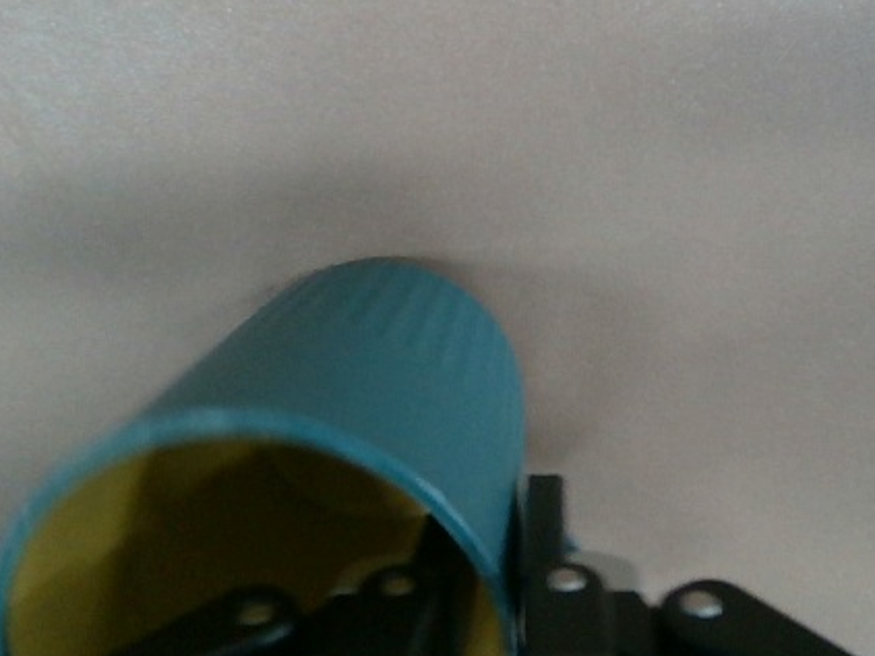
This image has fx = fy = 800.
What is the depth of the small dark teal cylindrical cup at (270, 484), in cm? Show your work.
Actual size ≈ 7.8 cm
Edges: (50, 477), (515, 492)
Size in pixels = √((515 − 50)² + (492 − 477)²) = 465 px
Distance from the camera = focal length × actual size ÷ size in pixels = 800 × 7.8 ÷ 465 = 13.4 cm
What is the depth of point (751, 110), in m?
0.20
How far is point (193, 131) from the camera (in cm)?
19.9
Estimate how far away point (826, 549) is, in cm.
23.3
